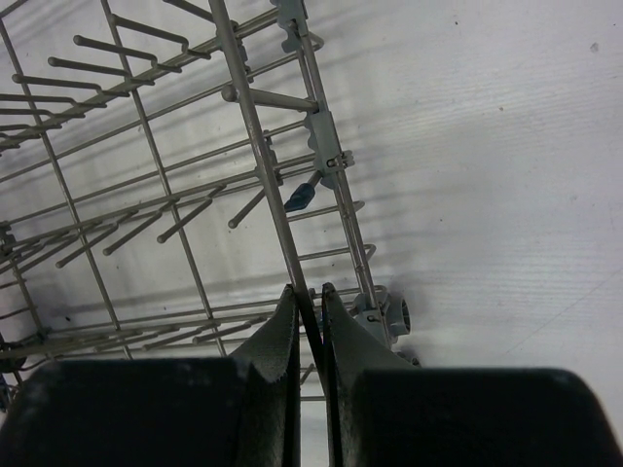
From this vantage point, how far off is the spot at pixel (318, 118)? Measure in inches. Digits only. 9.3
What's the camera depth reading for the spot at pixel (226, 156)? Measure in inches. Digits only. 11.4
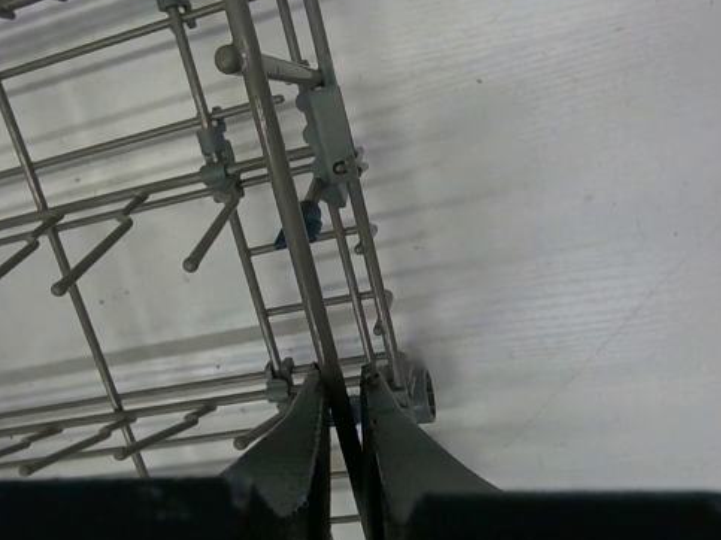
From this vantage point, how far off is the spot at pixel (154, 406)? Measure in inches. Digits only. 12.1
What's the camera depth reading for the spot at pixel (217, 358)? Measure in inches. Digits only. 11.7
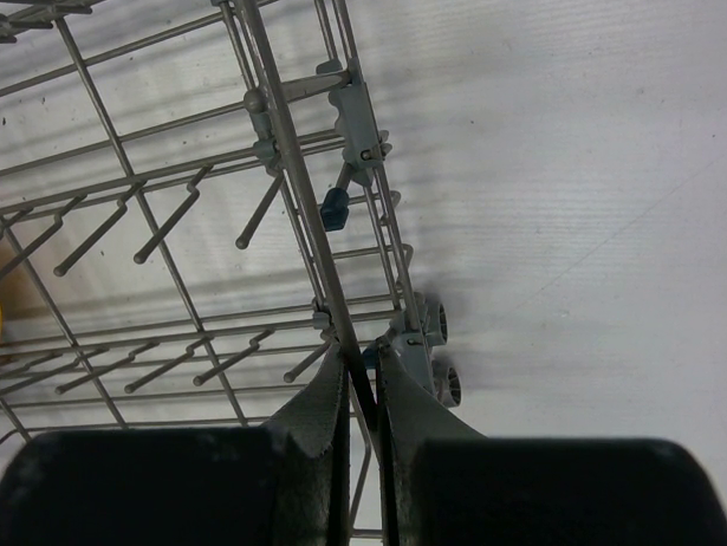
From this vantage point, how far off is the spot at pixel (620, 147)? Measure in inches. Digits only. 9.0
What's the camera depth reading for the spot at pixel (228, 531)? Measure in inches. Digits only. 1.2
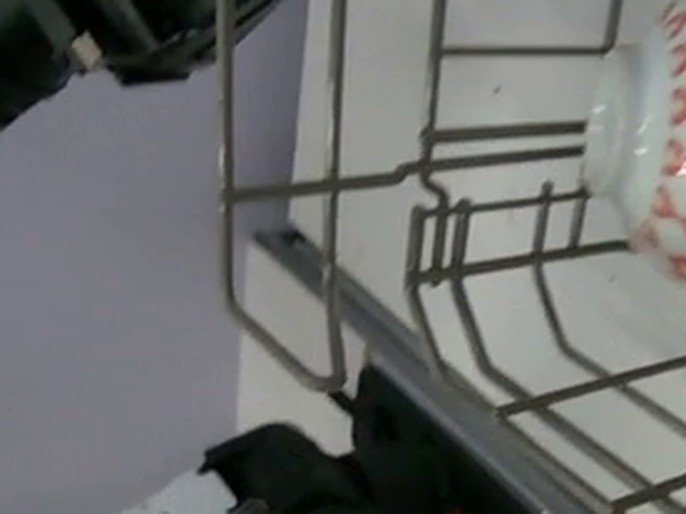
From this vantage point, how far off is the spot at pixel (523, 194)? Measure in inches. Digits only. 21.1
What's the camera depth reading for the spot at pixel (70, 187)? Measure in inches. Digits only. 30.4
